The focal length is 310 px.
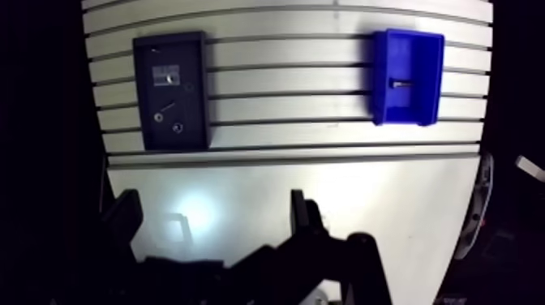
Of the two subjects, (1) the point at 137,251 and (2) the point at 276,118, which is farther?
(1) the point at 137,251

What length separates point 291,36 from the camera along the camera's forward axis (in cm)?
49.8

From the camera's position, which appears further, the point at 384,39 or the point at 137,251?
the point at 137,251

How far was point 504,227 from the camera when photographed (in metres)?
1.776

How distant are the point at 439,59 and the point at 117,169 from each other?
0.637m

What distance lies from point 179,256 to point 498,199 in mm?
2042

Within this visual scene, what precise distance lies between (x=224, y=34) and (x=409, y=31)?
30.2 cm

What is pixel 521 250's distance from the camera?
1797mm

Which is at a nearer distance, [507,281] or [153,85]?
[153,85]

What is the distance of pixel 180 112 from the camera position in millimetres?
543

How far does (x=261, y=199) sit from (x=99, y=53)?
430mm

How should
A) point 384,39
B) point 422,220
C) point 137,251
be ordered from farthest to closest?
point 137,251
point 422,220
point 384,39

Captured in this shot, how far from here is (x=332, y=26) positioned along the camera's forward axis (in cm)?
48.0

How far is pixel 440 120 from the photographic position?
0.545 meters

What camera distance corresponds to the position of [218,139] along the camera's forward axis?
0.570 meters

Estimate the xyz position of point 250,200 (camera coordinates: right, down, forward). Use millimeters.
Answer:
(-38, 78, 609)

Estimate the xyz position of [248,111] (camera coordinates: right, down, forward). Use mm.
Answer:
(-37, -88, 548)

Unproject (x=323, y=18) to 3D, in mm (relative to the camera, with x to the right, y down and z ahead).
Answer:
(91, -238, 475)

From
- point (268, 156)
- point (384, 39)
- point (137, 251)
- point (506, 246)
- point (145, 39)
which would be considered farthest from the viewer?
point (506, 246)

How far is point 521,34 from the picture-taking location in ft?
3.603

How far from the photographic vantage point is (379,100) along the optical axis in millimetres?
484

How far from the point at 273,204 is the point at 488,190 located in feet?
1.593

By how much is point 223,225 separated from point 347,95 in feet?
1.178
